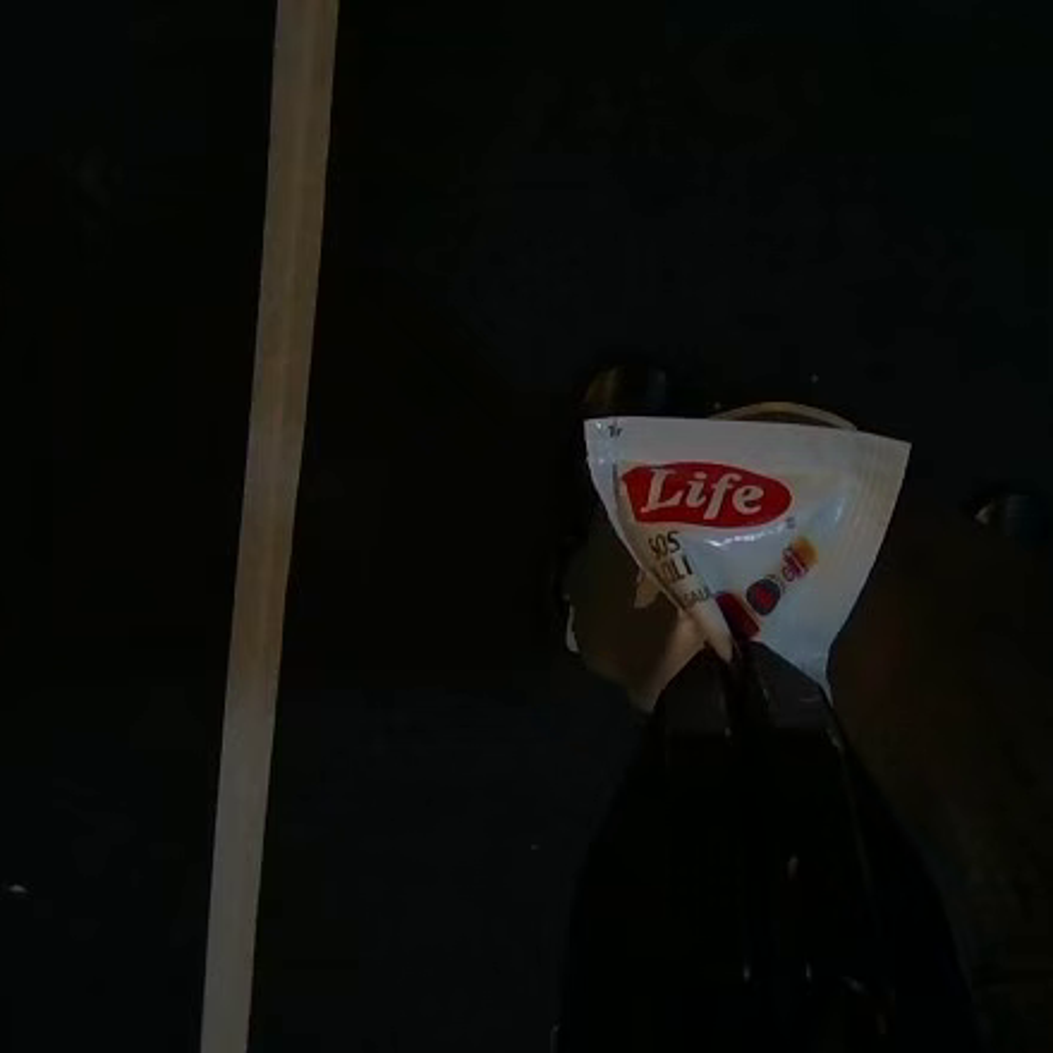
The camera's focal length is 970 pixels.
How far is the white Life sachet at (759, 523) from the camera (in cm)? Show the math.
Real span ≈ 3.9 cm
Endpoints: (588, 458), (872, 567)
Span in the image = √((872 − 588)² + (567 − 458)²) = 304 px
Depth = focal length × real span / span in the image = 970 × 3.9 / 304 = 12.4 cm
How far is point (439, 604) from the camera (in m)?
0.576
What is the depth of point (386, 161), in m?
0.525
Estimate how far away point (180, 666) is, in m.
0.554
